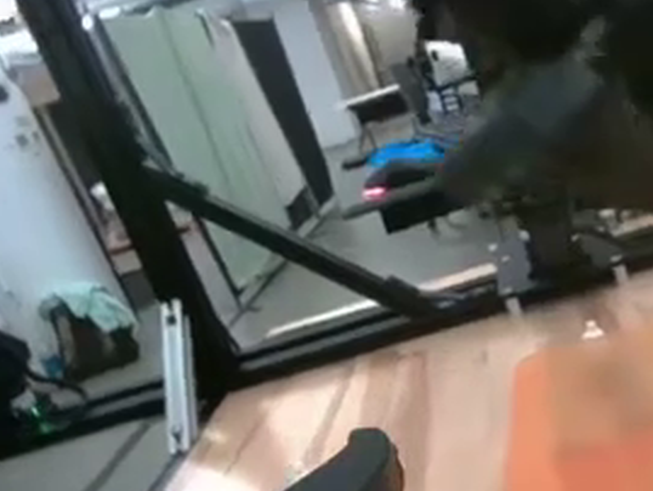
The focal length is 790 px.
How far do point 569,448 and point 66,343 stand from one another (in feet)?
13.222

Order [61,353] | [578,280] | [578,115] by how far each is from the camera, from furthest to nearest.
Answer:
1. [61,353]
2. [578,280]
3. [578,115]

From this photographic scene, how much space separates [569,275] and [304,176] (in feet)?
16.308

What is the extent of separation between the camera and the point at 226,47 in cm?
544.1

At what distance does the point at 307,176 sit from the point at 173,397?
4925mm

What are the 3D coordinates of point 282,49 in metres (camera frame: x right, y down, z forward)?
(-0.240, -1.240, 5.371)

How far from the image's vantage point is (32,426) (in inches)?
35.07

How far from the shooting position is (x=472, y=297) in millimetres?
753

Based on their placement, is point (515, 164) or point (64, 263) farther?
point (64, 263)

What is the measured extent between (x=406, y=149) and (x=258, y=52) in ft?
13.818

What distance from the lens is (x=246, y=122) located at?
5401 mm

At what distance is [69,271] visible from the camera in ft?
14.165

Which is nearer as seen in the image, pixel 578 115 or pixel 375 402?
pixel 578 115

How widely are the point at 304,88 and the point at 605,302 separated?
481.2cm

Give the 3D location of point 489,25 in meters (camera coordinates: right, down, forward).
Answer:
(0.060, -0.080, 0.290)

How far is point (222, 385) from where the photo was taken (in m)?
0.818

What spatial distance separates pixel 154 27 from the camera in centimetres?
477.3

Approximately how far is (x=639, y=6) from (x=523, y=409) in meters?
0.245

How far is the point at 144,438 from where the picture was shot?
2.572 feet

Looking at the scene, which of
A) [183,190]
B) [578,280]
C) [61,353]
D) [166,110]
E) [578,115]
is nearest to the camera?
[578,115]

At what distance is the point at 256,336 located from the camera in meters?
0.911

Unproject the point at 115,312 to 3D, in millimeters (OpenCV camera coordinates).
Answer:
(-1010, 343, 4210)

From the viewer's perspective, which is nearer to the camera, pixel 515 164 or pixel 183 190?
pixel 515 164
